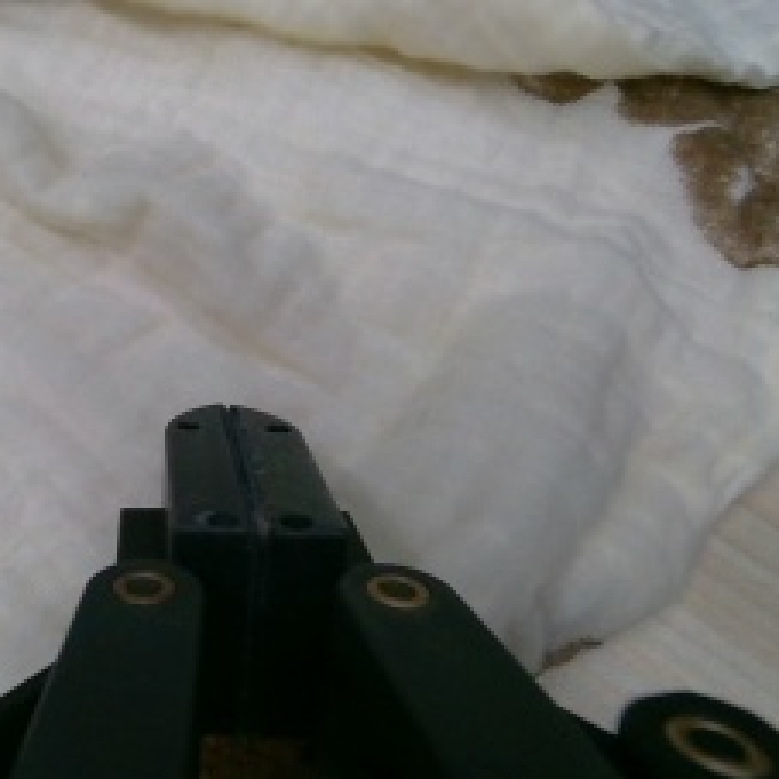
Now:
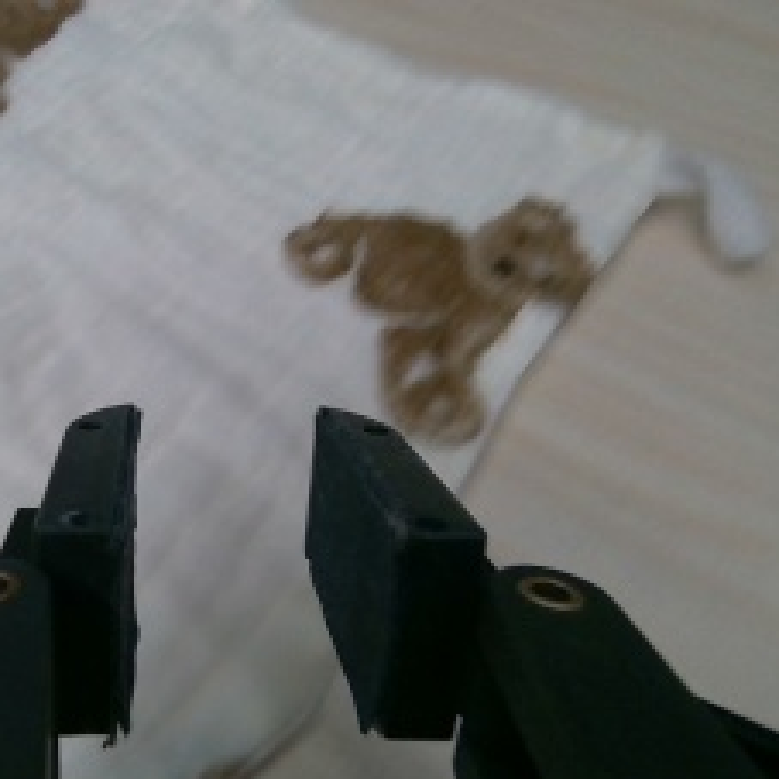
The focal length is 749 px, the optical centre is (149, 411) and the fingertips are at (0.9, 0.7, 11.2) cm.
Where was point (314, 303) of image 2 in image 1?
[574, 122]
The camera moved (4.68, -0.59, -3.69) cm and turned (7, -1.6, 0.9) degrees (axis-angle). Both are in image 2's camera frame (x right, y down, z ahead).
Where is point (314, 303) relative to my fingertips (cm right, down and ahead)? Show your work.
In image 1: (574, 122)
Lens distortion: small
Without the rotation = (574, 122) rotated by (-7, 1.6, -0.9) degrees = (581, 213)
Parallax in x = 581 - 314 = 267 px
Pixels from centre = 581 - 149 = 432 px
Depth = (focal length * move right - pixels from centre * move ahead) / parallax = (749 * 4.68 - 432 * (-3.69)) / 267 = (3505.32 - (-1594.08)) / 267 = 5099.4 / 267 = 19.1 cm
Right of the camera = (x - centre x) * depth / focal length = (314 - 149) * 19.1 / 749 = 4.2 cm
Down from the camera = (y - centre y) * depth / focal length = (303 - 411) * 19.1 / 749 = -2.8 cm
Offset = (right, down, depth) - fingertips = (4.2, -2.8, 19.1) - (0.9, 0.7, 11.2) = (3.3, -3.5, 7.9) cm
Between the fingers? no
